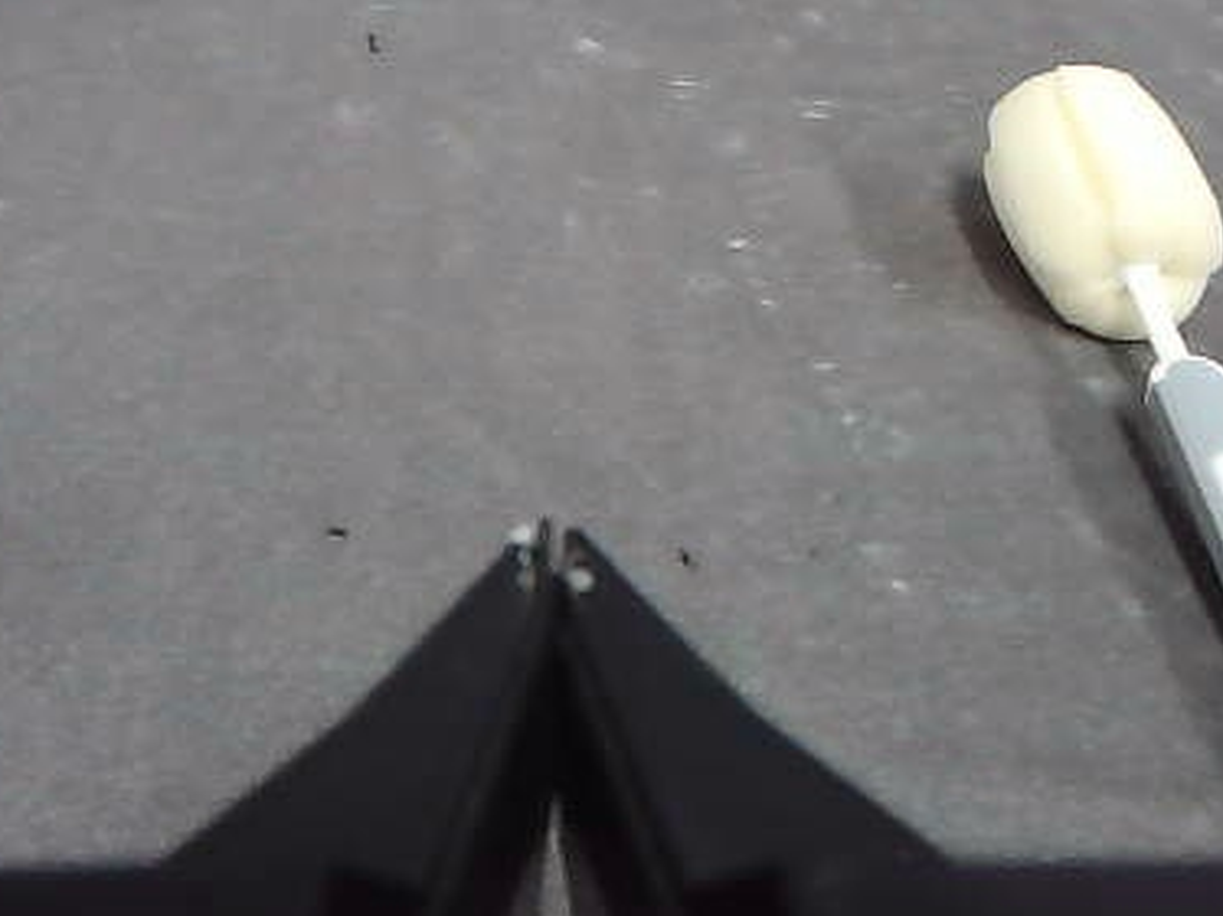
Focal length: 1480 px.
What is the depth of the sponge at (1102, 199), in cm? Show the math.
True size ≈ 5.1 cm
Edges: (1012, 245), (1191, 155)
Apparent size = √((1191 − 1012)² + (245 − 155)²) = 200 px
Distance = focal length × true size ÷ apparent size = 1480 × 5.1 ÷ 200 = 37.7 cm
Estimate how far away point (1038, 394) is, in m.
0.374
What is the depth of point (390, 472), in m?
0.320
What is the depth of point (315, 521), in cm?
30.4
